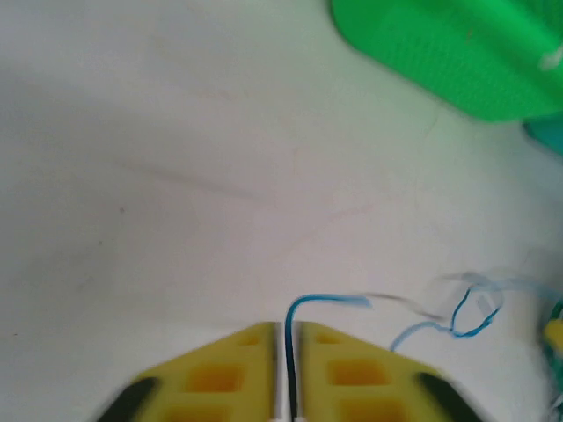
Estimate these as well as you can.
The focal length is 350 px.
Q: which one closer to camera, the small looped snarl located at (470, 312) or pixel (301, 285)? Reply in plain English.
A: Pixel (301, 285) is nearer.
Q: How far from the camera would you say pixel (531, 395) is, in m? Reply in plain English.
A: Around 0.290 meters.
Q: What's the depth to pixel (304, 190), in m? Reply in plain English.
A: 0.201 meters.
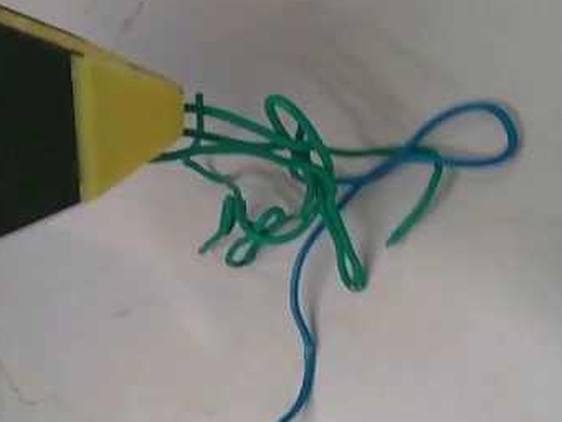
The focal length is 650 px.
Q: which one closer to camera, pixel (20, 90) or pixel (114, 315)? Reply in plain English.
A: Pixel (20, 90) is nearer.
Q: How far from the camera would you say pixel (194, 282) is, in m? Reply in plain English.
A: Around 0.273 meters.
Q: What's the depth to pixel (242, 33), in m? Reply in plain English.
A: 0.300 meters.
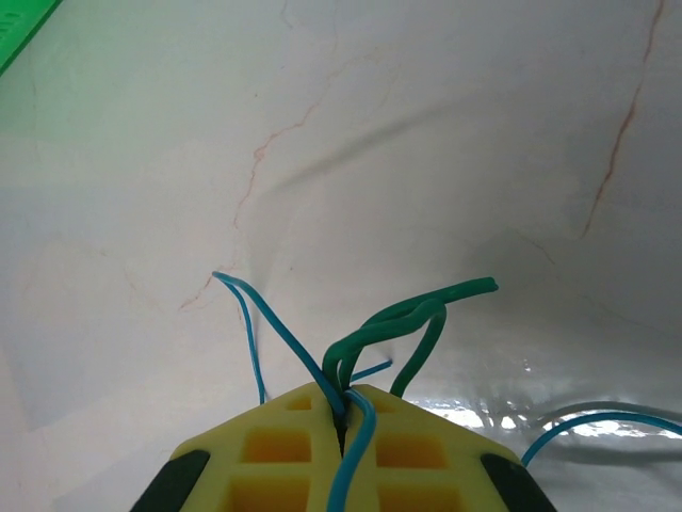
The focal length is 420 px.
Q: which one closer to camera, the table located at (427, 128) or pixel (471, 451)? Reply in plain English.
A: Pixel (471, 451) is nearer.
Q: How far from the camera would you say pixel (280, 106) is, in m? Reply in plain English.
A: Around 0.136 meters.
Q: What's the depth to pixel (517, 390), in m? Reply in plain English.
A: 0.112 meters.
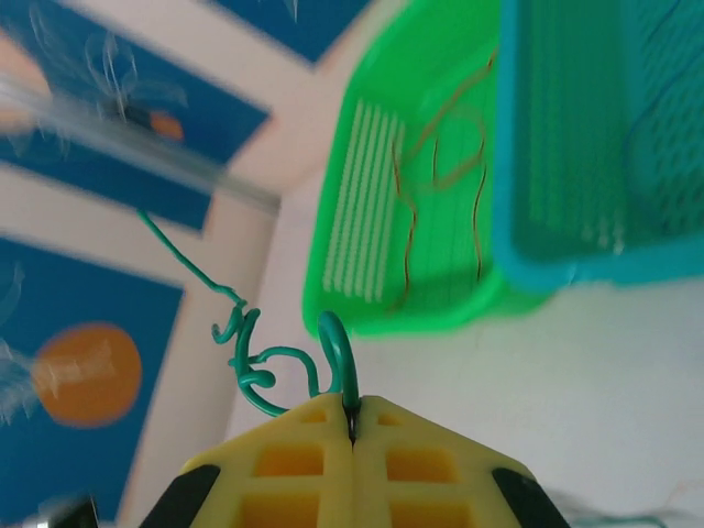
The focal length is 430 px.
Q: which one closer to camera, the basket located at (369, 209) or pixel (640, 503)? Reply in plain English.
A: Pixel (640, 503) is nearer.
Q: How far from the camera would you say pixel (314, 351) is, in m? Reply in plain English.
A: Around 0.600 meters.
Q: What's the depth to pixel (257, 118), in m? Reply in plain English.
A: 0.711 meters.
